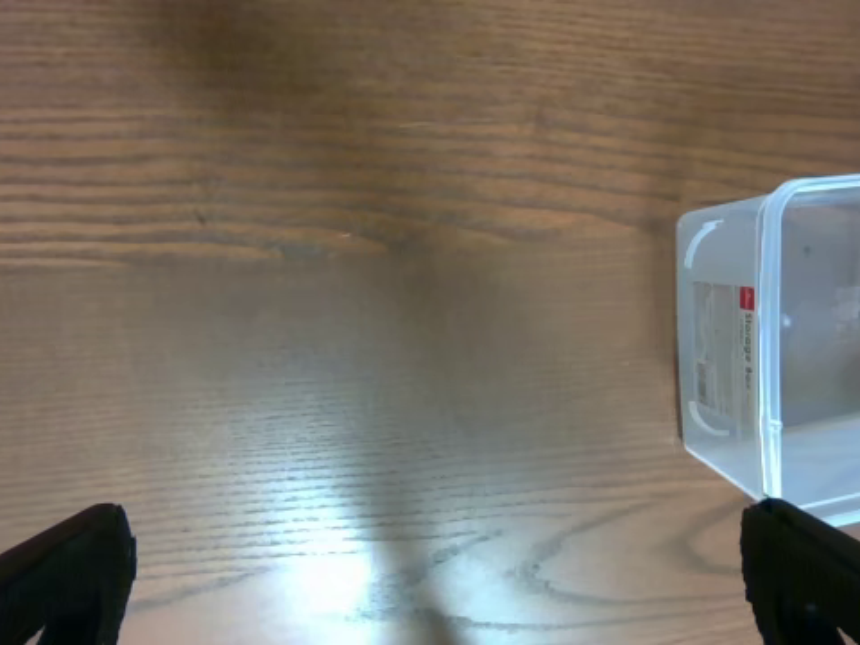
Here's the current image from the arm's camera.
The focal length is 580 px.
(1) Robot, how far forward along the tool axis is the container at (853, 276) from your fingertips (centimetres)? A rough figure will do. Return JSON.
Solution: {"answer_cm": 32}
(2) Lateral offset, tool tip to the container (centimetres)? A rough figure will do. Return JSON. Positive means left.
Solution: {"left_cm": -28}
